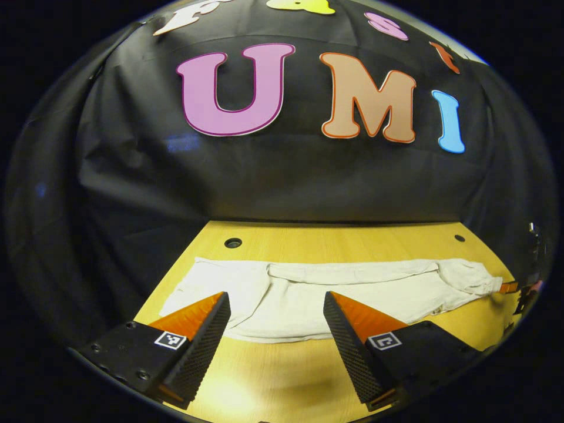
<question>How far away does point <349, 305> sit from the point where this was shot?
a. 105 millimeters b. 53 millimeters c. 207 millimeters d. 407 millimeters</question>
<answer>a.</answer>
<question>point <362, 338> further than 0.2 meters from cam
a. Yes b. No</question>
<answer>b.</answer>
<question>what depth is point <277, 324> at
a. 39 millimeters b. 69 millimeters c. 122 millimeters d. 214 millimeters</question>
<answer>d.</answer>
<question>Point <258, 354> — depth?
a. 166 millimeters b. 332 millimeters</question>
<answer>a.</answer>
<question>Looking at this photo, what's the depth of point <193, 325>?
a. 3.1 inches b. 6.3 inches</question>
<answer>a.</answer>
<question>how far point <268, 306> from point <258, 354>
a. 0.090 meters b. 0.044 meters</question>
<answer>a.</answer>
